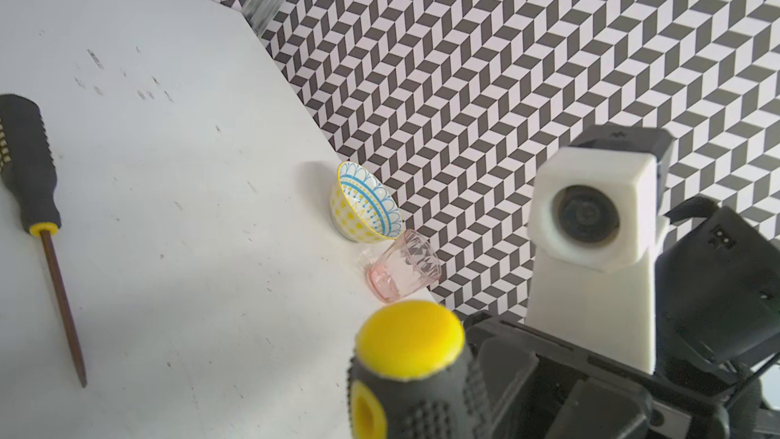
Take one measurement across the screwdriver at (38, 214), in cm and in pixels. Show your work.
True size ~ 19.1 cm
Edges: (7, 94), (84, 387)
Size in pixels = sqrt((84 - 7)**2 + (387 - 94)**2) = 303 px
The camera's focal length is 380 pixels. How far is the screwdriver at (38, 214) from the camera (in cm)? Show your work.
Distance from the camera = focal length * true size / size in pixels = 380 * 19.1 / 303 = 24.0 cm
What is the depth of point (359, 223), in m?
0.482
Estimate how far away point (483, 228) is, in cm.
65.9
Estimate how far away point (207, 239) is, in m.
0.350
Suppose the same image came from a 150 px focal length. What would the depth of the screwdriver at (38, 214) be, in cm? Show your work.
Distance from the camera = focal length * true size / size in pixels = 150 * 19.1 / 303 = 9.5 cm
